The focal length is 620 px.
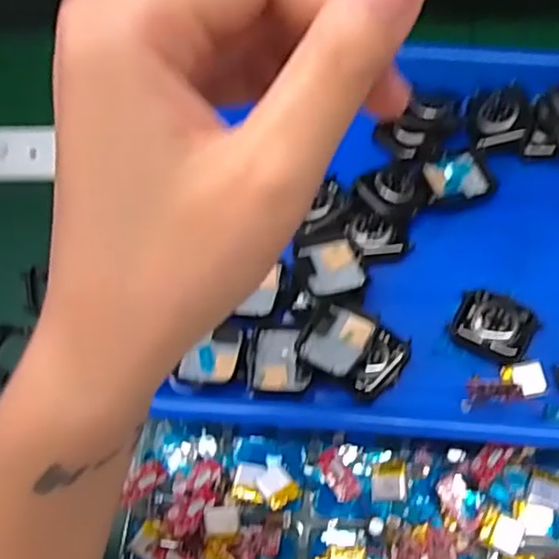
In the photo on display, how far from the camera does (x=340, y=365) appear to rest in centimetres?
32.3

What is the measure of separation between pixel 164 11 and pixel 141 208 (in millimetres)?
40

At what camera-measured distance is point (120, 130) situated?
0.13 m

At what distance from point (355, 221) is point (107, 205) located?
0.816ft

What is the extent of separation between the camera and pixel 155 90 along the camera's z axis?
0.14 metres

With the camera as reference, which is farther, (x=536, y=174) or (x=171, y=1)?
(x=536, y=174)

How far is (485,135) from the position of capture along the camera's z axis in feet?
1.28

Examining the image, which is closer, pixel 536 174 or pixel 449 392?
pixel 449 392

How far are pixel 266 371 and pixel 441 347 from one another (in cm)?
9.9

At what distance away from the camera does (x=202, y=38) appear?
0.14 m

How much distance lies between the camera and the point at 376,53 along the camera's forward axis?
0.14 metres

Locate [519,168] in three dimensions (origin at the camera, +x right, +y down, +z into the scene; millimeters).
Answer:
(145, -64, 383)

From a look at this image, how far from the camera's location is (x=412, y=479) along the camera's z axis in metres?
0.32

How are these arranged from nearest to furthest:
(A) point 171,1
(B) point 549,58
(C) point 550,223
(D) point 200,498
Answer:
(A) point 171,1 → (D) point 200,498 → (C) point 550,223 → (B) point 549,58

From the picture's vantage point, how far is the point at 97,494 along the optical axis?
0.20 metres

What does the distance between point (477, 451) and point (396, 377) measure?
0.06 metres

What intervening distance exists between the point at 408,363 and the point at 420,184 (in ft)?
0.35

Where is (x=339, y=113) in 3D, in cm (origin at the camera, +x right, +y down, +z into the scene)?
(1.3, -3.4, 14.0)

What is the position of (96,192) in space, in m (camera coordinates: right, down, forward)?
(-0.037, -0.017, 0.132)

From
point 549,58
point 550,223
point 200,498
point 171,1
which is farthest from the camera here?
point 549,58

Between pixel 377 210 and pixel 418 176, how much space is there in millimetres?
34

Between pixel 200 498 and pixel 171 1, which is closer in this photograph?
pixel 171 1

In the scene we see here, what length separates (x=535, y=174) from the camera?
381mm
